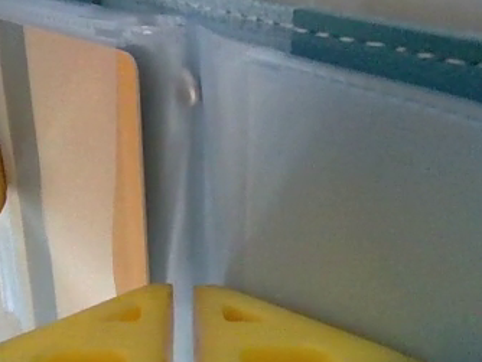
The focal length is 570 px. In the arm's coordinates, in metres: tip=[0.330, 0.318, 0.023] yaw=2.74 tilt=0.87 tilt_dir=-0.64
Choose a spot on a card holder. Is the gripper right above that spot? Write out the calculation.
Card holder: at (439, 204)
Going straight down, the gripper lands at: (234, 286)
Gap right in the image ≈ 0.035 m
Gap up in the image ≈ 0.030 m
Image right, in the arm's axes = (cos(yaw), sin(yaw)) = (cos(2.74), sin(2.74)) = (-0.920, 0.391)
Image up, in the arm's axes = (-sin(yaw), cos(yaw)) = (-0.391, -0.920)
Move = gap right * image right + gap up * image up = 0.035 * (-0.920, 0.391) + 0.030 * (-0.391, -0.920) = (-0.044, -0.014) m
Target = tip + move = (0.330, 0.318) + (-0.044, -0.014) = (0.286, 0.304) m
Distance to move = sqrt((-0.044)^2 + (-0.014)^2) = 0.046 m
Lined up (within 0.02 m)? 0.046 >= 0.02, so no
